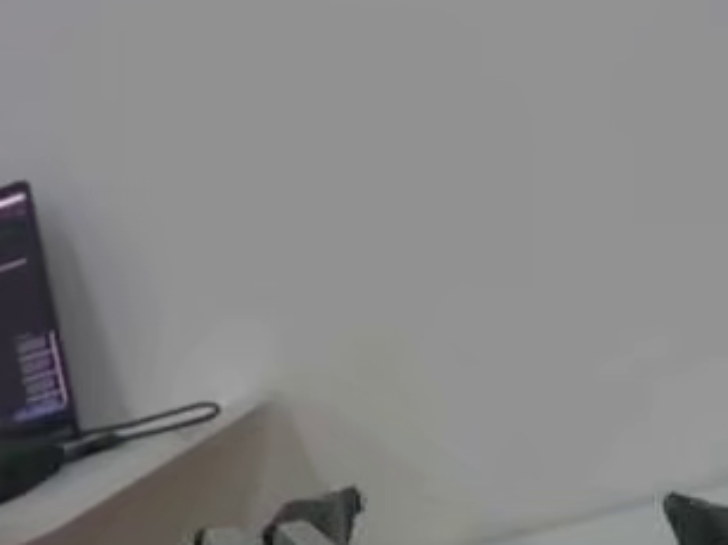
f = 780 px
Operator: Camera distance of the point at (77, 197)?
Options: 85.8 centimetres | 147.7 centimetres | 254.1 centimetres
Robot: 85.8 centimetres
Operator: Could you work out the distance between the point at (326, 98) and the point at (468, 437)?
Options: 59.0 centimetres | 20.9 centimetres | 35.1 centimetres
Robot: 35.1 centimetres
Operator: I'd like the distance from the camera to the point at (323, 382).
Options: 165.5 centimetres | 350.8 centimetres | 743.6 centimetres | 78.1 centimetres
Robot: 78.1 centimetres
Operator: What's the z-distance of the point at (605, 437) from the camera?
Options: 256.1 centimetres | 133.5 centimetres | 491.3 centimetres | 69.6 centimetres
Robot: 69.6 centimetres
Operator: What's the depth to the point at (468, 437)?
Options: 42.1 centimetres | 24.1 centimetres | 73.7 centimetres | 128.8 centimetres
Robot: 73.7 centimetres
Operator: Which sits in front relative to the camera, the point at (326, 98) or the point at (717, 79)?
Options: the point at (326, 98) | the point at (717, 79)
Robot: the point at (717, 79)
